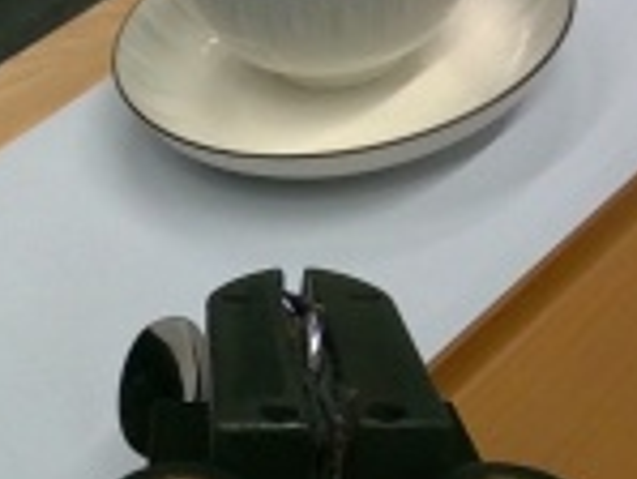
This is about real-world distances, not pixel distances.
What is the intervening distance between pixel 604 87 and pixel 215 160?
0.499 ft

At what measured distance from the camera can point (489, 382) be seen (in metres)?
0.276

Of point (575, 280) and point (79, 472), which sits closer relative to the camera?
point (79, 472)

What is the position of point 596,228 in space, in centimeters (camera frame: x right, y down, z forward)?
(8.6, -0.3, 30.5)

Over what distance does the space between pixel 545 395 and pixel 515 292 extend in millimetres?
33

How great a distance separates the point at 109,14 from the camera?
20.34 inches

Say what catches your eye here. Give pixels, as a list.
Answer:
- spoon (168, 378)

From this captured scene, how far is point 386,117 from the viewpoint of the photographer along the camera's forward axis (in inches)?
14.57

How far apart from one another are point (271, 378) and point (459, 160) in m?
0.274

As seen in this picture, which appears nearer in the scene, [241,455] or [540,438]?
[241,455]

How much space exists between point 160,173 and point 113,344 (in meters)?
0.090

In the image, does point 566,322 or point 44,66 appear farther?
point 44,66

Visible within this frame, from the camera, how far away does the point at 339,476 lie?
81 mm

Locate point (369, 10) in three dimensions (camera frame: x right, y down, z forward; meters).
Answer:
(0.016, -0.078, 0.330)

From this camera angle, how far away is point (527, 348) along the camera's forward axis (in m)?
0.284

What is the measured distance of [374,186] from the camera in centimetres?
35.1

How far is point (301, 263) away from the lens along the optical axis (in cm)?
32.8

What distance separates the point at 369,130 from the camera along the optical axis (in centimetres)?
36.7
